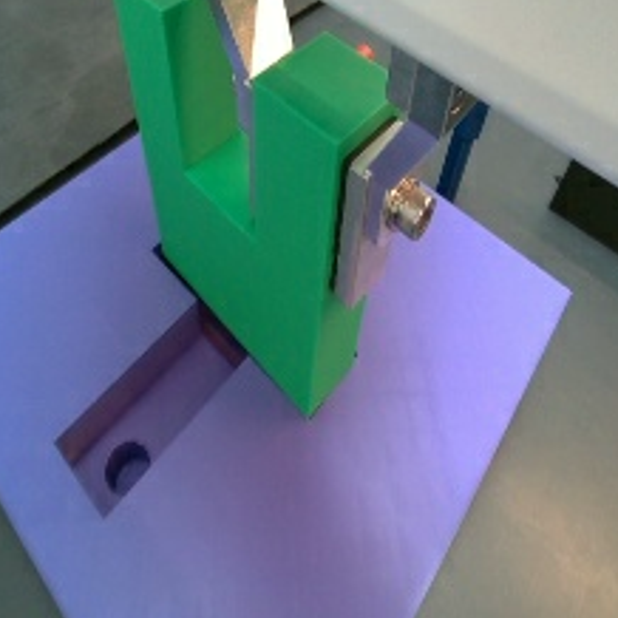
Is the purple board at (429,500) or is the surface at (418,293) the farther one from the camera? It's the surface at (418,293).
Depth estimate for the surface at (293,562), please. 15.5 cm from the camera.
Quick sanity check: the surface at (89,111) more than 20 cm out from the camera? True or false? true
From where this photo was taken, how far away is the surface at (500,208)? 33.8 cm.
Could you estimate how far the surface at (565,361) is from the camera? That's 27.5 cm.
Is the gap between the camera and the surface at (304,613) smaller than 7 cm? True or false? false
